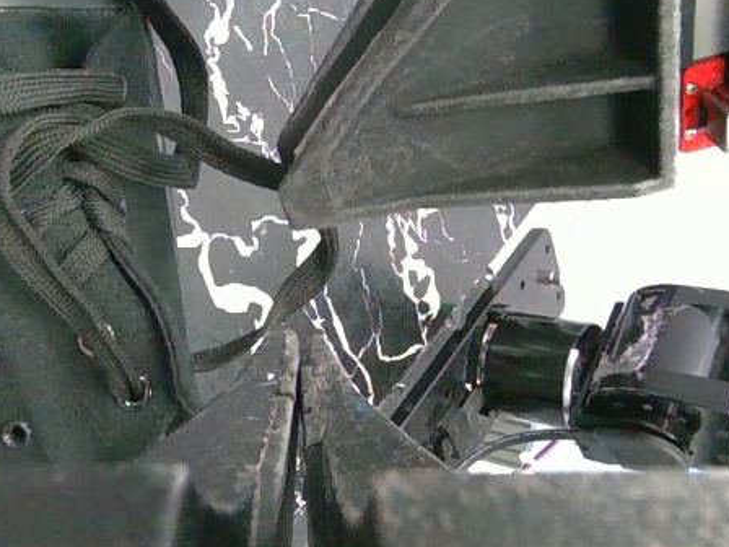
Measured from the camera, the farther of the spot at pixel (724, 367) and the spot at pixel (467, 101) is the spot at pixel (724, 367).
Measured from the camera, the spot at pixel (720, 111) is 13.4 cm away.
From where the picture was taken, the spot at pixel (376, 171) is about 14.9 cm away.
